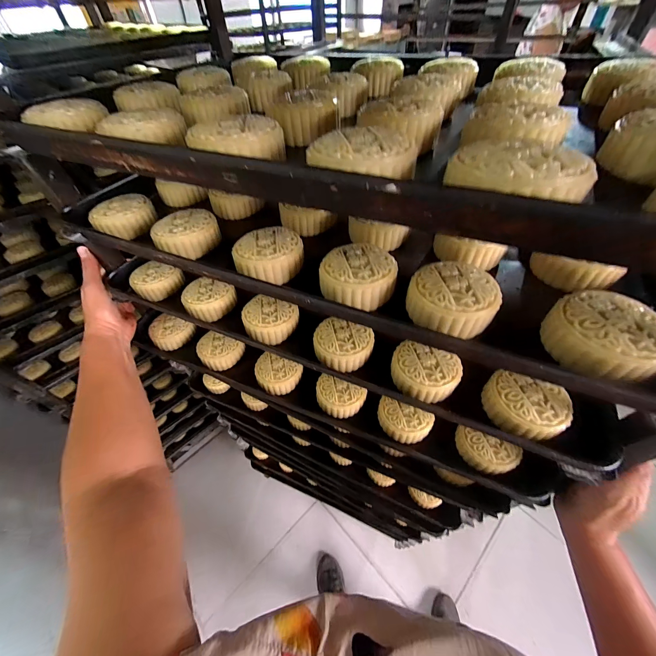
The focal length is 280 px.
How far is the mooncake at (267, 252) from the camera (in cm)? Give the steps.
Edges: (232, 255), (304, 255)
Actual size ≈ 7.1 cm
Apparent size = 304 - 232 = 72 px
Distance = focal length * actual size / apparent size = 280 * 7.1 / 72 = 27.6 cm
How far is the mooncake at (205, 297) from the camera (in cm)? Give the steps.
Edges: (180, 299), (237, 299)
Actual size ≈ 7.4 cm
Apparent size = 237 - 180 = 57 px
Distance = focal length * actual size / apparent size = 280 * 7.4 / 57 = 36.4 cm
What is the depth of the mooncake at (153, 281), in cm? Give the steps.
Edges: (128, 280), (184, 280)
Actual size ≈ 8.0 cm
Apparent size = 184 - 128 = 56 px
Distance = focal length * actual size / apparent size = 280 * 8.0 / 56 = 40.0 cm
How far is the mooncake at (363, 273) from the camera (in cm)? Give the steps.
Edges: (318, 273), (398, 273)
Actual size ≈ 7.0 cm
Apparent size = 398 - 318 = 80 px
Distance = focal length * actual size / apparent size = 280 * 7.0 / 80 = 24.5 cm
